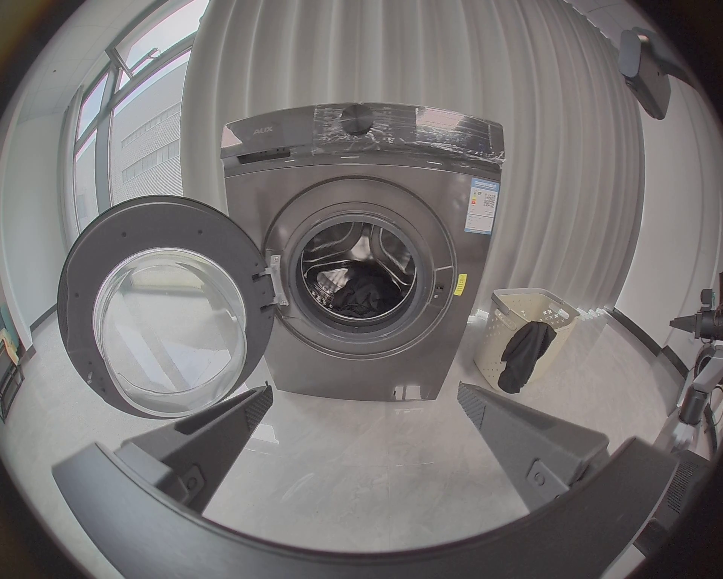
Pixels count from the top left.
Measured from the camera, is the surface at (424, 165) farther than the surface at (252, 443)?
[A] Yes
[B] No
B
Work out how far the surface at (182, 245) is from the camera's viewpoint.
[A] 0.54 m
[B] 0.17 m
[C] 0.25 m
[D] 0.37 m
C
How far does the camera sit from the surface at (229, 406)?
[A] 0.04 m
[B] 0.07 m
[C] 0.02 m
B
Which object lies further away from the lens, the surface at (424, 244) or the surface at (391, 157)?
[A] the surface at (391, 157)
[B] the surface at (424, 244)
B
